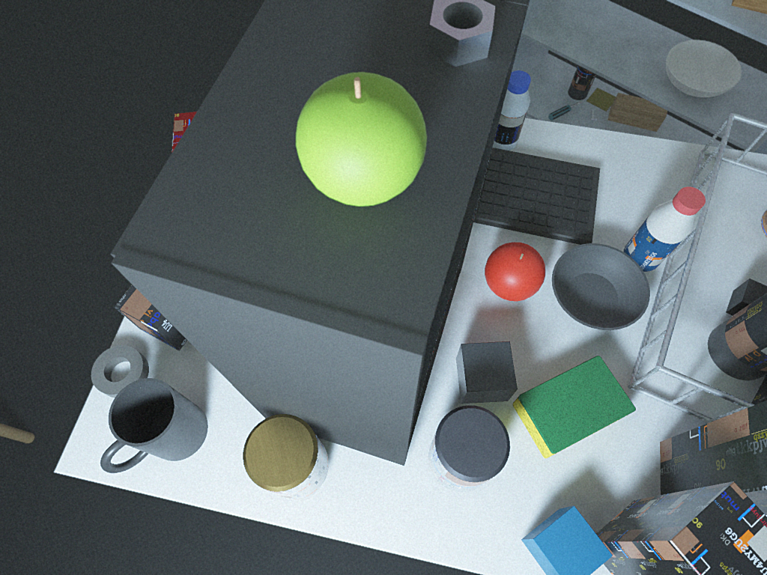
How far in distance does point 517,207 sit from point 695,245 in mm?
224

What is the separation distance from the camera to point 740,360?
2.078 feet

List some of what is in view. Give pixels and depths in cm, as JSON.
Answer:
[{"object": "bottle", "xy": [513, 111], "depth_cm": 74.5}]

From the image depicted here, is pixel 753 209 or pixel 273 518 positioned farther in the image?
pixel 753 209

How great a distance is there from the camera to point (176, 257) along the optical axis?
28.9 cm

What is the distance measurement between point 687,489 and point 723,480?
0.219ft

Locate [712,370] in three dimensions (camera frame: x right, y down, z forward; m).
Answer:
(0.407, 0.102, 0.670)

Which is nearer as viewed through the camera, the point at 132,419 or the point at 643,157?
the point at 132,419

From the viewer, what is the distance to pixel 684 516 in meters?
0.438

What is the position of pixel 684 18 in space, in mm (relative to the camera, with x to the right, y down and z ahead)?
(1215, -1087, 2190)

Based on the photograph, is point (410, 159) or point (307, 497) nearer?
point (410, 159)

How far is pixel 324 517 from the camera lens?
60.4 cm

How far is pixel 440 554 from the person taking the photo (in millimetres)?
586

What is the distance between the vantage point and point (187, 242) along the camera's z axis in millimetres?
293

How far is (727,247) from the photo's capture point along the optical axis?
744 millimetres

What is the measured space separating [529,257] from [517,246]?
21mm

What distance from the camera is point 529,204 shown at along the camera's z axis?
2.490ft

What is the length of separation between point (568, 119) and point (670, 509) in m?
1.394
